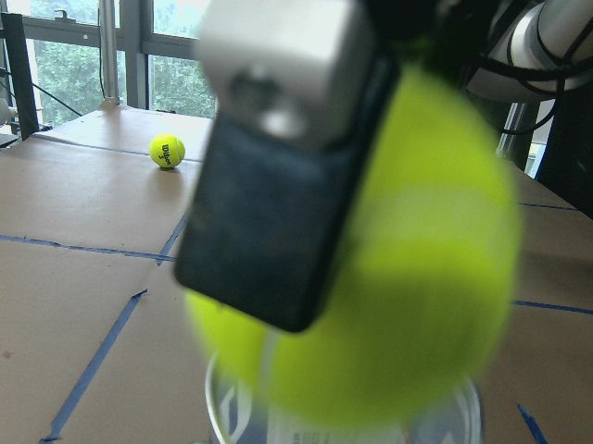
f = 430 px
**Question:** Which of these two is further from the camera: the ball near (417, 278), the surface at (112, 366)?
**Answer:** the surface at (112, 366)

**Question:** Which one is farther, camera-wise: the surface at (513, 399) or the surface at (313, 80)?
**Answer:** the surface at (513, 399)

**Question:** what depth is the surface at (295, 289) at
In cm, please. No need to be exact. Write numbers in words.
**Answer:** nine centimetres

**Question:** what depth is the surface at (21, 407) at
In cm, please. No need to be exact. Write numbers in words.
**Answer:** thirty-four centimetres

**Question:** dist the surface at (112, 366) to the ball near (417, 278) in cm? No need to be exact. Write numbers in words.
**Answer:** thirty-six centimetres

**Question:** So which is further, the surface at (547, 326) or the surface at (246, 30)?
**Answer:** the surface at (547, 326)

